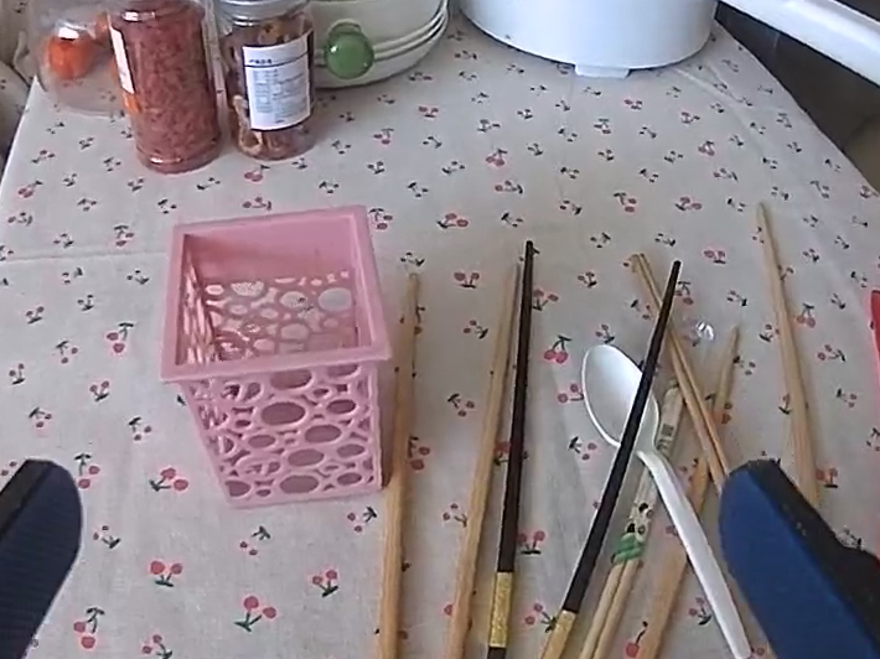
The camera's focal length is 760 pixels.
What's the depth to the pink perforated basket?
1: 327 millimeters 2: 695 millimeters 3: 477 millimeters 4: 224 millimeters
1

What's the depth to the black chopstick located at x=626, y=450?
1: 315 millimeters 2: 511 millimeters 3: 194 millimeters 4: 829 millimeters
1

What's the depth to the white spoon?
1: 358 millimeters 2: 716 millimeters
1

Jaw opening for the pink perforated basket?
1: 301 millimeters 2: 151 millimeters 3: 38 millimeters 4: 75 millimeters
4

